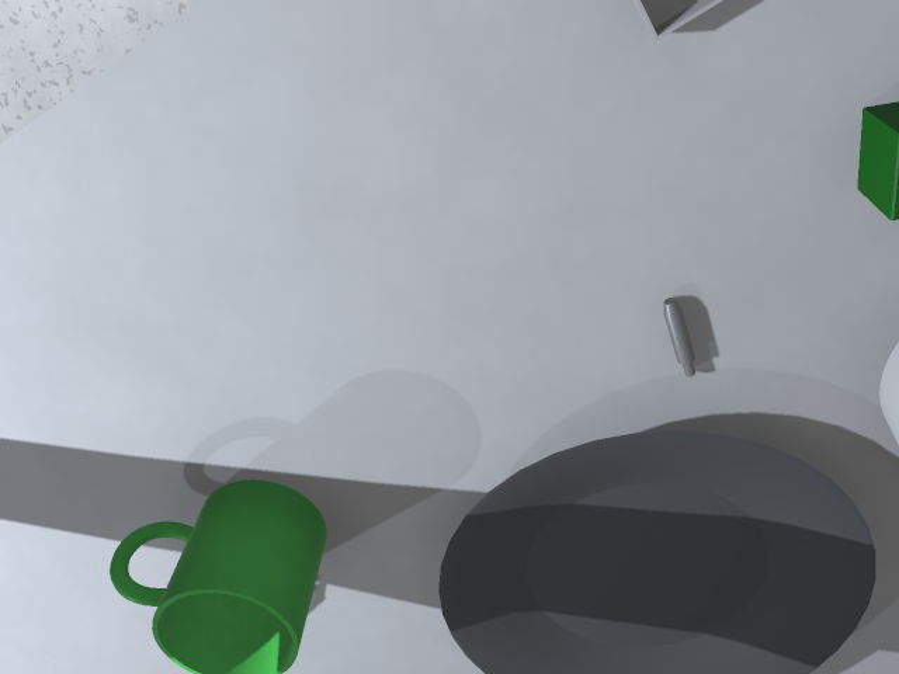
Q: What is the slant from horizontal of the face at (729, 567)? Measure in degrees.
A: 0°.
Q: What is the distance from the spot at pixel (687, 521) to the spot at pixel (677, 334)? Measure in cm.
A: 14.1 cm.
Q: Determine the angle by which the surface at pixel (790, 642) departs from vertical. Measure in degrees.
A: 66°.
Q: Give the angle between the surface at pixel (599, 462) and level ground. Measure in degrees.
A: 24°.
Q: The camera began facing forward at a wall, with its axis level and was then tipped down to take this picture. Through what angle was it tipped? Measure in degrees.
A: 58°.
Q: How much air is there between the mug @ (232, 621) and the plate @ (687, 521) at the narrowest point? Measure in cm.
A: 7.6 cm.
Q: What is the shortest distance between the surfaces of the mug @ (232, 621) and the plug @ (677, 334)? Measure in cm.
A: 24.2 cm.
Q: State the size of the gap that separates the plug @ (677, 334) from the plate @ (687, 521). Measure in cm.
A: 2.9 cm.
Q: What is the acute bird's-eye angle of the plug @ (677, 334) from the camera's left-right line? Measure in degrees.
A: 68°.
